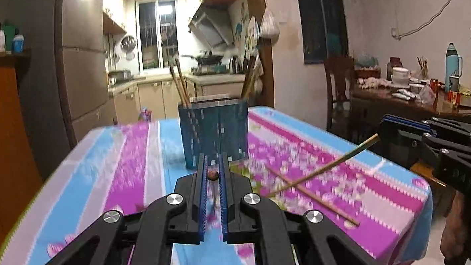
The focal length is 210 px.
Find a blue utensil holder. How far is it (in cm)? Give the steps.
Pixel: (214, 136)
Opposite edges: (181, 137), (247, 130)
Size in pixels = √((247 − 181)² + (137 − 130)²) = 66 px
Actual size ≈ 14.1 cm
Distance from the camera = focal length × actual size ÷ size in pixels = 210 × 14.1 ÷ 66 = 44.9 cm
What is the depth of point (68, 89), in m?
0.78
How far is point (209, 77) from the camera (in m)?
2.06
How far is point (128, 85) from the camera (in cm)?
249.0
